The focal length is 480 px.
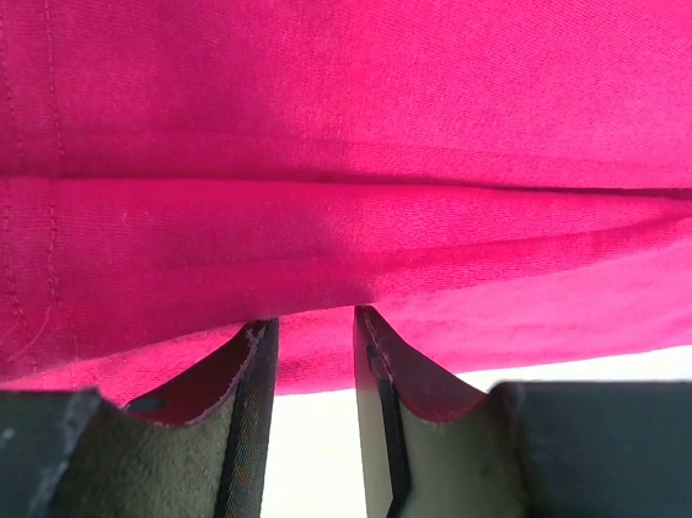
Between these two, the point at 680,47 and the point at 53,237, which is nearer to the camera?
the point at 53,237

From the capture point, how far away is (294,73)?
108mm

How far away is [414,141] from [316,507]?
23.4 cm

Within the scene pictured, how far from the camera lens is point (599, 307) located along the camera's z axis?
9.12 inches

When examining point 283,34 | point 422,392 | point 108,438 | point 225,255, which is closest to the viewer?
point 108,438

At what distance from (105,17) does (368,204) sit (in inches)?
3.05

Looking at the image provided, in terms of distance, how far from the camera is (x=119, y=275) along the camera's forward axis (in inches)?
4.72

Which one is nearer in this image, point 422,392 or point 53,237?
point 422,392

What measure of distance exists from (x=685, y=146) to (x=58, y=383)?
0.716ft

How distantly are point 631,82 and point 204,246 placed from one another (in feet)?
0.432

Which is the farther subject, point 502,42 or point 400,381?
point 502,42

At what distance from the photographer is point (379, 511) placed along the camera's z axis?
0.084 m

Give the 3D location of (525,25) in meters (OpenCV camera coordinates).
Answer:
(0.044, -0.058, 0.119)

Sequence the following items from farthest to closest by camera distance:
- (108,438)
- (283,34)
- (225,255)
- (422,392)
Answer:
(225,255) > (283,34) > (422,392) > (108,438)

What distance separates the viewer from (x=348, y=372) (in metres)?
0.189

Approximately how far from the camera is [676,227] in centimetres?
20.0

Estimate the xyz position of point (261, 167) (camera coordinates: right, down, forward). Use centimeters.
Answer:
(-2.1, -2.3, 12.1)

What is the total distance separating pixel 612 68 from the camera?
0.137 meters

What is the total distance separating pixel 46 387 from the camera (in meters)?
0.133

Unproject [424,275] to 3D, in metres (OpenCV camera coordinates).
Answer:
(0.025, 0.005, 0.158)

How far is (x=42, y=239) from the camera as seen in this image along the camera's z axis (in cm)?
10.6

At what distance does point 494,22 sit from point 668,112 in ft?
0.259

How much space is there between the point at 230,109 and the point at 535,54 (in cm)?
8.0
